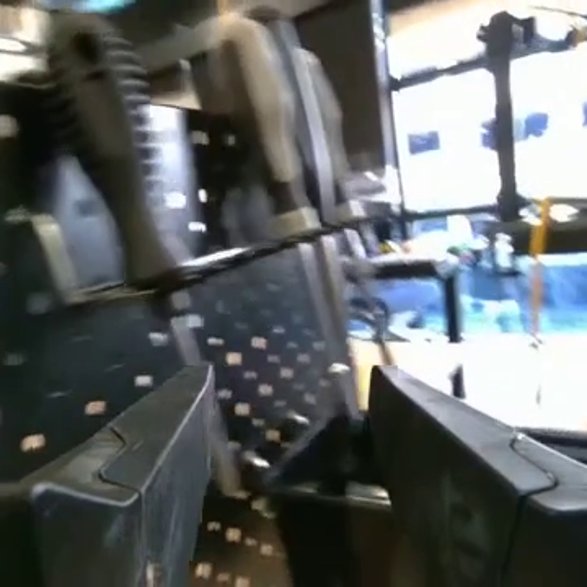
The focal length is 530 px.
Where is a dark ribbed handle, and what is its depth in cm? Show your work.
Pixel: (100, 98)
Edges: (76, 154), (154, 136)
Apparent size = sqrt((154 - 76)^2 + (154 - 136)^2) = 80 px
Actual size ≈ 2.5 cm
Distance = focal length * actual size / apparent size = 530 * 2.5 / 80 = 16.6 cm
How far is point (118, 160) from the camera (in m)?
0.157
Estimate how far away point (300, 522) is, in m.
0.234
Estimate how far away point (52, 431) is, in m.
0.163
